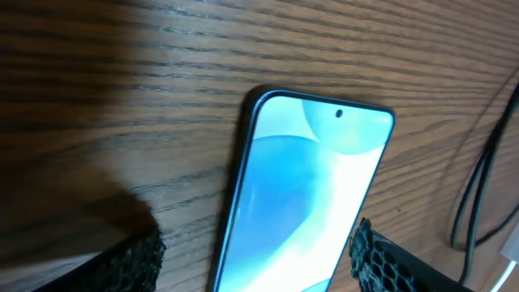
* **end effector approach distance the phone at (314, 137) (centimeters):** 2.3
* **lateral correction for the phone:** right
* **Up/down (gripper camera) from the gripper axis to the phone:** up
